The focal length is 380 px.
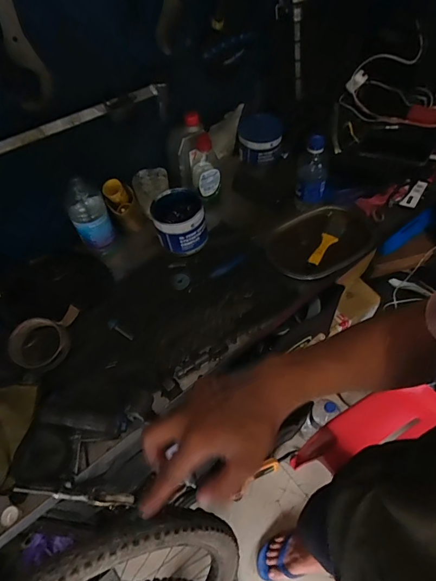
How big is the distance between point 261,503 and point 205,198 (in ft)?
3.266

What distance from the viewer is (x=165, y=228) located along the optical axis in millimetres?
725

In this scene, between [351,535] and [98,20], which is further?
[98,20]

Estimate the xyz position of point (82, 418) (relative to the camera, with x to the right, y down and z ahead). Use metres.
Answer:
(-0.204, 0.192, 0.573)

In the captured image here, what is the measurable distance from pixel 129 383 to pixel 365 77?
3.027ft

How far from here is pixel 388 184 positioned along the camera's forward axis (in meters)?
0.833

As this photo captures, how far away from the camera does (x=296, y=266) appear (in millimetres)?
724

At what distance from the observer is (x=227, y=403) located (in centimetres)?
34.8

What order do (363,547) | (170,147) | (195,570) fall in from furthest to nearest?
(195,570)
(170,147)
(363,547)

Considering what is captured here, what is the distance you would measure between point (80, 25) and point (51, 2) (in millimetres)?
50

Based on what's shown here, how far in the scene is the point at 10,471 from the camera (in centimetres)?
52.8

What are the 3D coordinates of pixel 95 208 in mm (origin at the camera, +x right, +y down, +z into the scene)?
(-237, -158, 739)

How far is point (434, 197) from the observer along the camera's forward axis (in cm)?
84.1

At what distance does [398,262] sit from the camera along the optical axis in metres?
1.165

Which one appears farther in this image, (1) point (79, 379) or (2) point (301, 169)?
(2) point (301, 169)

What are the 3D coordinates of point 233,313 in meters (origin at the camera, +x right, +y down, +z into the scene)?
(0.027, 0.041, 0.679)

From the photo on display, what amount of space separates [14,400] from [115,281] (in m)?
0.281

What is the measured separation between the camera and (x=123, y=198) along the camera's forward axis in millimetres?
781

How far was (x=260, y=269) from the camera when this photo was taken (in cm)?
72.7

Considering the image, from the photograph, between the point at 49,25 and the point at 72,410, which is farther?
the point at 49,25

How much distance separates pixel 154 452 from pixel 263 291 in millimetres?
393

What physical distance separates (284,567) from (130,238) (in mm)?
1034

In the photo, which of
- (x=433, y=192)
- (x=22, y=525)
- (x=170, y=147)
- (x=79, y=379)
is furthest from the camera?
(x=433, y=192)
